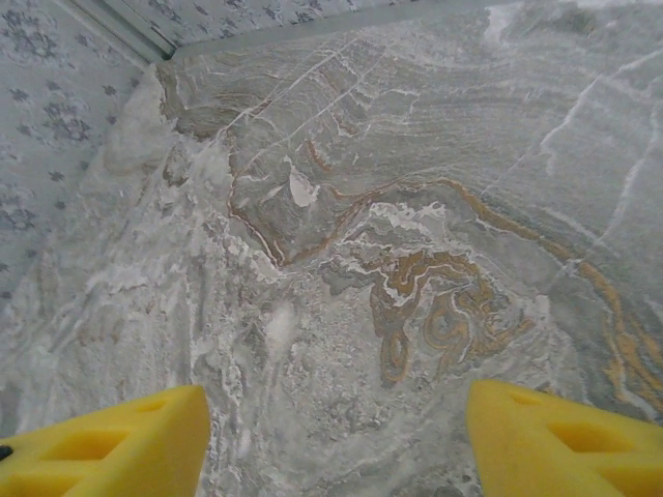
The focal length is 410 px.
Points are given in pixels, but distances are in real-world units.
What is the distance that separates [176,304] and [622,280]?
206 mm

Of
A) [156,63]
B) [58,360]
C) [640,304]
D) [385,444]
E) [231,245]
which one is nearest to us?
[640,304]

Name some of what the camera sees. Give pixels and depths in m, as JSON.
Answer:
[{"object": "marble bench", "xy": [414, 155], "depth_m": 0.168}]

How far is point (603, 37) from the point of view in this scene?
0.139 m

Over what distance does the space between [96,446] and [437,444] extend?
0.090 metres

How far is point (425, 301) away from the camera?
0.139m

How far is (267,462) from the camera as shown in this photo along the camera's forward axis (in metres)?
0.151

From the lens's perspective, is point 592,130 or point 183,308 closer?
point 592,130

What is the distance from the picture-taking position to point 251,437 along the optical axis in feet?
0.524

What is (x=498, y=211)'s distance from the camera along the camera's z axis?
0.448 ft

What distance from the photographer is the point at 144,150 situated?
0.351 m

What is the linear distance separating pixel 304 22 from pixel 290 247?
20.2 centimetres

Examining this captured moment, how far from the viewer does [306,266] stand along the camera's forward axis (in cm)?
18.0

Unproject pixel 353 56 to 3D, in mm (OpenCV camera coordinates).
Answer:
(12, -107, 223)

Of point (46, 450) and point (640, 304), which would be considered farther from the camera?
point (640, 304)

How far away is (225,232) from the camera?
227 millimetres

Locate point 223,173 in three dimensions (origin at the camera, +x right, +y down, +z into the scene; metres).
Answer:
(-0.069, -0.048, 0.255)

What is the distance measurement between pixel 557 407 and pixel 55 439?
89 millimetres
